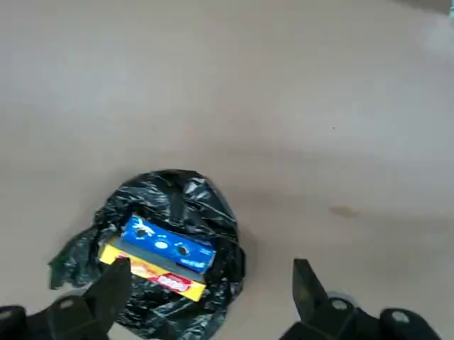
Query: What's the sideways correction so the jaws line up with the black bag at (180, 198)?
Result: 8.0 centimeters left
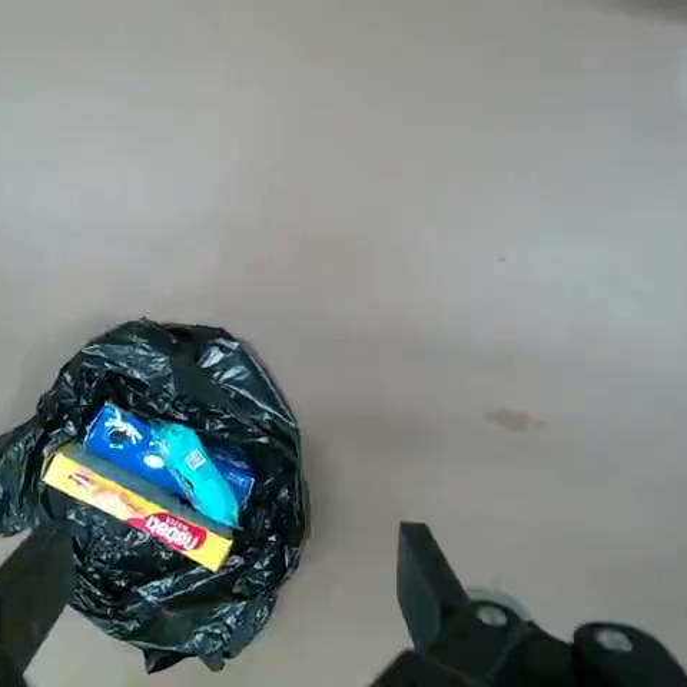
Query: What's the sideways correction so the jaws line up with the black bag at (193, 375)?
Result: 6.9 centimeters left
